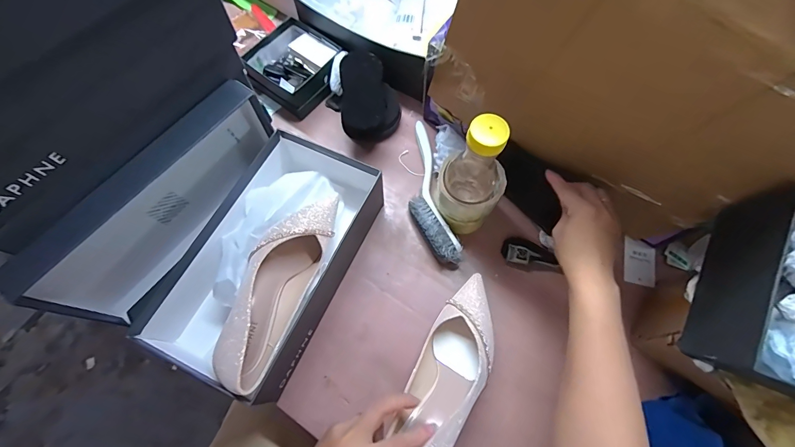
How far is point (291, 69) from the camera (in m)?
0.574
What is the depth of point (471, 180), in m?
0.411
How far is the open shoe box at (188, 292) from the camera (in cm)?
46.1
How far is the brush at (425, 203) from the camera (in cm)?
53.1
